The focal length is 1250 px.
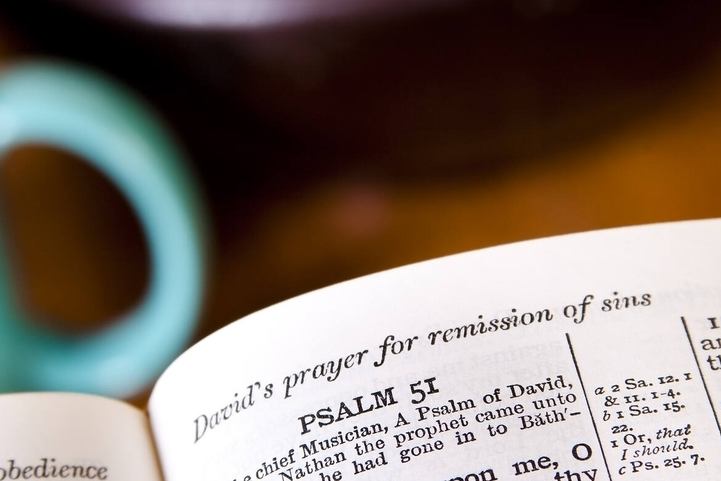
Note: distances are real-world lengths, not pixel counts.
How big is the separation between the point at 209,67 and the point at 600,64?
0.39 ft

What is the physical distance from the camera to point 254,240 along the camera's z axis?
0.42 meters

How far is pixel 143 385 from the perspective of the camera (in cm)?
37

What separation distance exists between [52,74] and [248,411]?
0.14 m

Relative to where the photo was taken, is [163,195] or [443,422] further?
[163,195]

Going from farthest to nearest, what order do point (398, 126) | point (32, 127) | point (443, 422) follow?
1. point (398, 126)
2. point (32, 127)
3. point (443, 422)

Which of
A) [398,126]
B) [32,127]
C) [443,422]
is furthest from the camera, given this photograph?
[398,126]

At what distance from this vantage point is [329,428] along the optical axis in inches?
8.8

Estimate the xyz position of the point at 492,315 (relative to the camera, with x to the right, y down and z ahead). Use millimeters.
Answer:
(25, 14, 234)

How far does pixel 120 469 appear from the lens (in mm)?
239

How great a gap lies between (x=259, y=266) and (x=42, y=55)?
97mm

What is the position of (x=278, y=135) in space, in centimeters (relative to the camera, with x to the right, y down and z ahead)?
(-3, -3, 39)

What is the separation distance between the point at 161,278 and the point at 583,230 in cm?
13

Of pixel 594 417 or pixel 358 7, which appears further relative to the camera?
pixel 358 7

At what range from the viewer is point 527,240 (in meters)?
0.24

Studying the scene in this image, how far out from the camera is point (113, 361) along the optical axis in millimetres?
350

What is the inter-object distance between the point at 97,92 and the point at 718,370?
18cm

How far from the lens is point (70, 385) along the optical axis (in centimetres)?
36

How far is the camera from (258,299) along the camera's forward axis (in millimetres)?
405

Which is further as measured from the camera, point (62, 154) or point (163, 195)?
point (62, 154)

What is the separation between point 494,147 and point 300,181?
7cm

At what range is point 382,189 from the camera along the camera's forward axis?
43 centimetres

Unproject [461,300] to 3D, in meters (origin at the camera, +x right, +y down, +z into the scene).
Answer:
(0.02, 0.01, 0.24)
